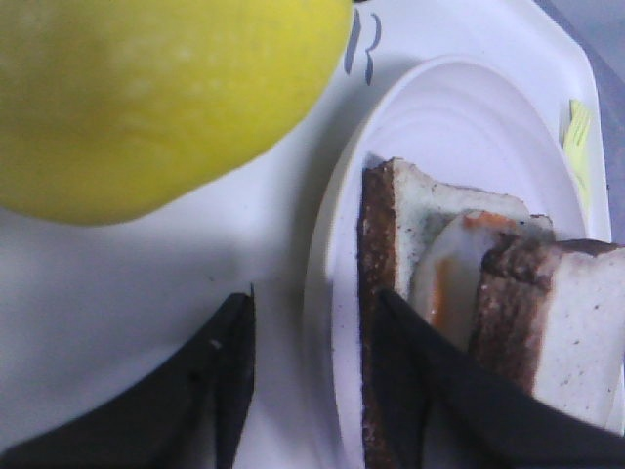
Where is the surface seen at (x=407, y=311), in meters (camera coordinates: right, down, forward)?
(0.021, 0.022, 0.106)

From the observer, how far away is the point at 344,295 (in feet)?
0.54

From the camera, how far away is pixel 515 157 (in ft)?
0.82

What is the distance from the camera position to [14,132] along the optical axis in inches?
2.77

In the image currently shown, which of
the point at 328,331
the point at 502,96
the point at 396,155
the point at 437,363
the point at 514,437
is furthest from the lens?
the point at 502,96

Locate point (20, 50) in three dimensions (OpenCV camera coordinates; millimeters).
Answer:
(-41, -23, 67)

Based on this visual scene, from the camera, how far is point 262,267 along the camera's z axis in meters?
0.15

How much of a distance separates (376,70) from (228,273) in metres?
0.11

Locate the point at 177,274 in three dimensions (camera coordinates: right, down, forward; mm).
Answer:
(-36, 16, 127)

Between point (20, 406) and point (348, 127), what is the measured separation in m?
0.13

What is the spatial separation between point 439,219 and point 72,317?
118 mm

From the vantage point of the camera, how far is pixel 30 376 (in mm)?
102

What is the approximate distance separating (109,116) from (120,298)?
0.06 m

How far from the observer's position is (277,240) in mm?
152

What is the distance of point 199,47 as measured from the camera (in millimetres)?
75

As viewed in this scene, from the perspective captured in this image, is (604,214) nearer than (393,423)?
No

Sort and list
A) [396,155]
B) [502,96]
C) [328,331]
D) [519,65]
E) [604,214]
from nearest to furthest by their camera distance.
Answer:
[328,331] → [396,155] → [502,96] → [519,65] → [604,214]

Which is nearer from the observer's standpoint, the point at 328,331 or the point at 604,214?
the point at 328,331

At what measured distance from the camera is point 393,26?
207mm

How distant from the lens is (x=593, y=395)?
6.79 inches

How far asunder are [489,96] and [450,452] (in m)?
0.18

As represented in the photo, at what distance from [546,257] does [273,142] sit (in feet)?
0.28

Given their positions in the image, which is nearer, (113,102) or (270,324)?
(113,102)
